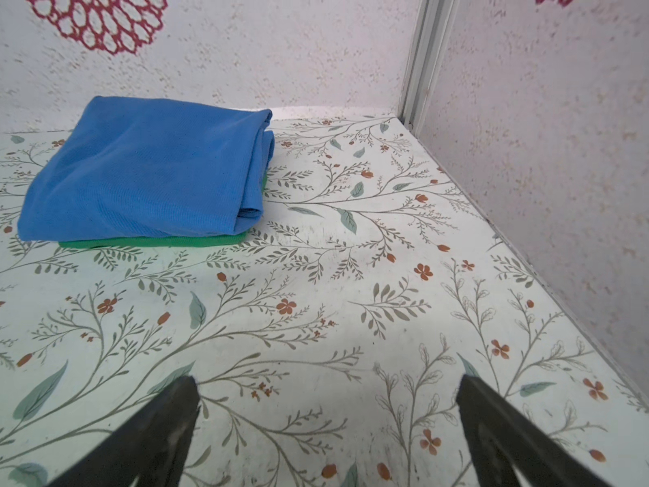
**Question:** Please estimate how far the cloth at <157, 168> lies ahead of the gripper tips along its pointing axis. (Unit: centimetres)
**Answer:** 15.9

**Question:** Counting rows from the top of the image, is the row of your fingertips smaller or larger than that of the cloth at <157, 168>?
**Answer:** larger

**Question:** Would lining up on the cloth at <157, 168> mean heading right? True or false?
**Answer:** false

